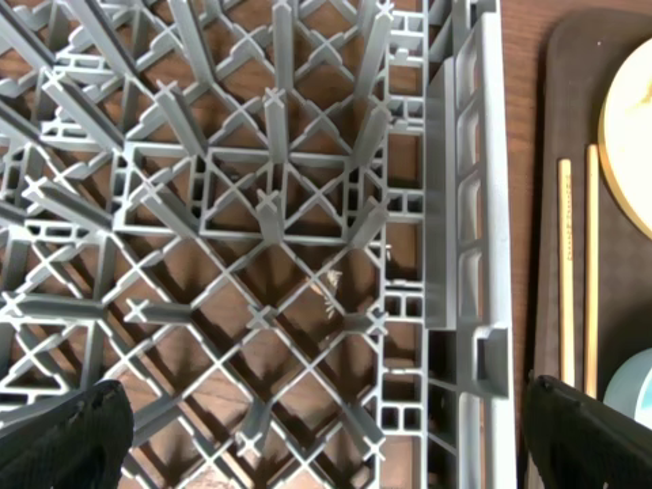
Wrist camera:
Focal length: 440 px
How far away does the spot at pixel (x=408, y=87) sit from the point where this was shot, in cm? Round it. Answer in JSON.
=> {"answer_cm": 32}
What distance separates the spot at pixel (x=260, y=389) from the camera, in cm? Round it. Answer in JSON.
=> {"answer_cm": 28}
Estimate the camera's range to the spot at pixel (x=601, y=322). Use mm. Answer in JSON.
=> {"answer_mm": 297}
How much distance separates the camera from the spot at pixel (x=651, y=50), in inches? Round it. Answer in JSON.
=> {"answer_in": 13}
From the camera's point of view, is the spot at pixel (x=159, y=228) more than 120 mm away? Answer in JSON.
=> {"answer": true}
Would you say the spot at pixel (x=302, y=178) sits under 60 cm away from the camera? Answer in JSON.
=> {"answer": true}
